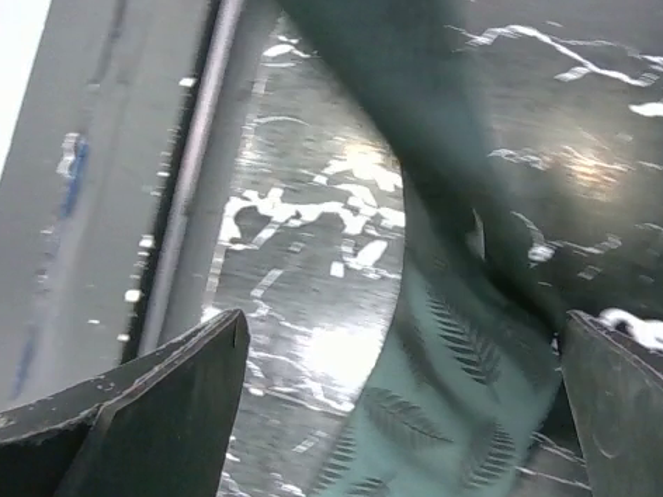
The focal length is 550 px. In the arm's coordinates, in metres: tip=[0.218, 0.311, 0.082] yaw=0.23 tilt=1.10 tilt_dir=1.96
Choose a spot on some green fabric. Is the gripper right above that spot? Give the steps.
Green fabric: pixel (408, 496)
Going straight down, the gripper lands at: (457, 337)
Gap right in the picture ≈ -0.021 m
Gap up in the picture ≈ -0.060 m
Picture right, in the arm's axes = (cos(yaw), sin(yaw)) = (cos(0.23), sin(0.23)) = (0.974, 0.228)
Picture up, in the arm's axes = (-sin(yaw), cos(yaw)) = (-0.228, 0.974)
Move = gap right × picture right + gap up × picture up = -0.021 × (0.974, 0.228) + (-0.060) × (-0.228, 0.974) = (-0.007, -0.063) m
Target = tip + move = (0.218, 0.311) + (-0.007, -0.063) = (0.211, 0.248) m
Distance to move = √((-0.007)² + (-0.063)²) = 0.063 m
Lined up (within 0.02 m)? 0.063 ≥ 0.02, so no
